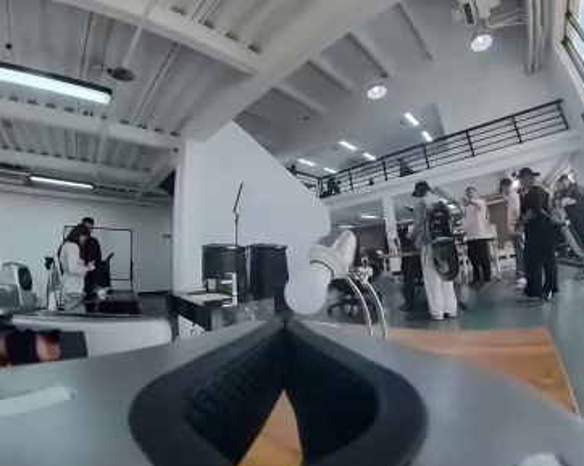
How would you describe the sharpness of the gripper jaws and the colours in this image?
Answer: Slightly soft, with muted colours.
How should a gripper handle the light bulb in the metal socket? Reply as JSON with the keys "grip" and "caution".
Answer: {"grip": "close gently around the bulb without squeezing hard", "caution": "the bulb may be fragile or hot, so avoid knocking it"}
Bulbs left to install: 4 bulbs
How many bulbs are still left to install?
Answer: There are 4 bulbs left to install.
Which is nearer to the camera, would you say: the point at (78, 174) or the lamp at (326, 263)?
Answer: the lamp at (326, 263)
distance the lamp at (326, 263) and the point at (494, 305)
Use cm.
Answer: 332 centimetres
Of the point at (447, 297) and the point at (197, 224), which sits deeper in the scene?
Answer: the point at (197, 224)
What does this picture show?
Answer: A wide-angle view past dark gripper jaws shows a white bulb in a metal socket, with people standing around a large indoor space with a railed upper level.
